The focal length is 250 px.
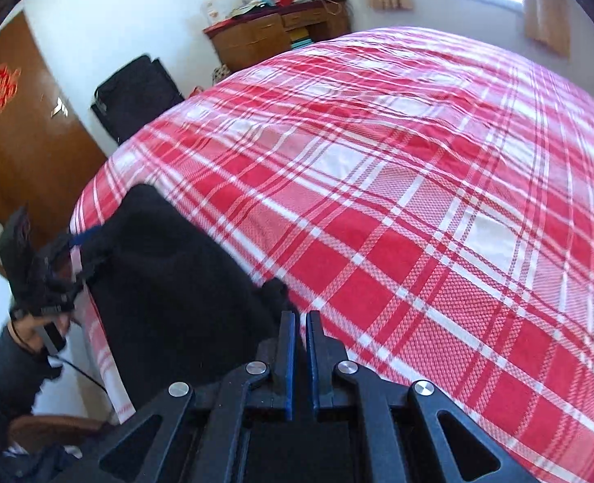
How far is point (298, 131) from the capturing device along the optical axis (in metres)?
0.285

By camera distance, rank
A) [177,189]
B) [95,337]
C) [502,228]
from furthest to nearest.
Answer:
[177,189] → [95,337] → [502,228]

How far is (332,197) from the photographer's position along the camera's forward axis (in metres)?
0.211

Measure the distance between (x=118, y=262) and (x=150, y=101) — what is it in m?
1.810

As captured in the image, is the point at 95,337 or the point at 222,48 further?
the point at 222,48

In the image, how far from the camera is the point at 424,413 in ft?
0.167

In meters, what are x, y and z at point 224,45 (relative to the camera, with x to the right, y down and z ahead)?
(-0.570, -1.566, 1.472)

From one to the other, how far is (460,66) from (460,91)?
0.621ft

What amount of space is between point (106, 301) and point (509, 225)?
1.231 feet

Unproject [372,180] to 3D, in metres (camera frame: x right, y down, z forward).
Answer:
(0.067, -0.055, 0.213)

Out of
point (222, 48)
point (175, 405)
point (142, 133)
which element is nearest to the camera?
point (175, 405)

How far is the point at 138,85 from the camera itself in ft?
4.256

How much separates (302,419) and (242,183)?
219 millimetres

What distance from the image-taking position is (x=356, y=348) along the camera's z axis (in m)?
0.137

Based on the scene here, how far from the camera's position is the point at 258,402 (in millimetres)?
66

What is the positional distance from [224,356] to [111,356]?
14.2 centimetres

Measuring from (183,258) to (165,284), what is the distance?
2.6 cm

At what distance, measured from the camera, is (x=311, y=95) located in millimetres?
353

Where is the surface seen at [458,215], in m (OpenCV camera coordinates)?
(0.130, -0.022, 0.172)

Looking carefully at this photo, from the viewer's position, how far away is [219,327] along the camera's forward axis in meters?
0.160

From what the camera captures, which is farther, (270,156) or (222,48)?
(222,48)

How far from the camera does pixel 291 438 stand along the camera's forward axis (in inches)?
4.20
